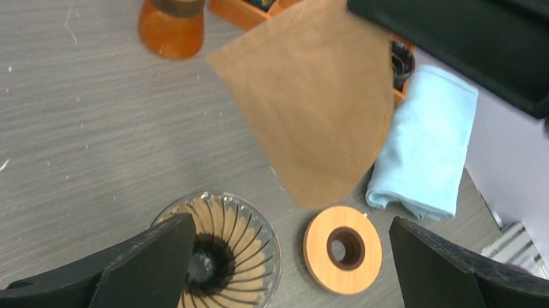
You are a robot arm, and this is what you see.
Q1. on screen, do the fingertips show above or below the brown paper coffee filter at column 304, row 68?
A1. Below

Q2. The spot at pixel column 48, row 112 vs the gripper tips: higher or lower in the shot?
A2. Higher

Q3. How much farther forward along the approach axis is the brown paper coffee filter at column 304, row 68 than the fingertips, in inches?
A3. About 2.3 in

